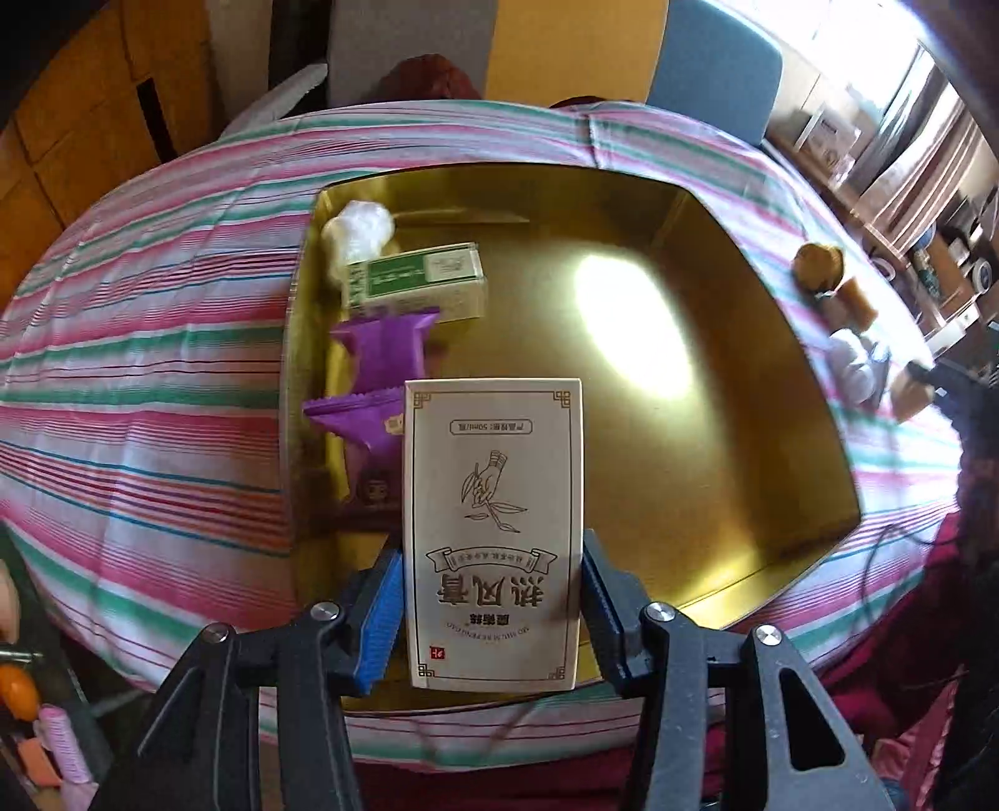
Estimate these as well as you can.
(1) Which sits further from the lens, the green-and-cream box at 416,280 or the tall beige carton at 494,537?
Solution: the green-and-cream box
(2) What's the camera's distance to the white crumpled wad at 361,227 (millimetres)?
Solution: about 187 mm
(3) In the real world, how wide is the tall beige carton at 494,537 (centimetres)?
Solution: about 4.9 cm
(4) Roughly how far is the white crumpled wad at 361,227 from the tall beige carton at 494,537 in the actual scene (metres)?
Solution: about 0.186 m
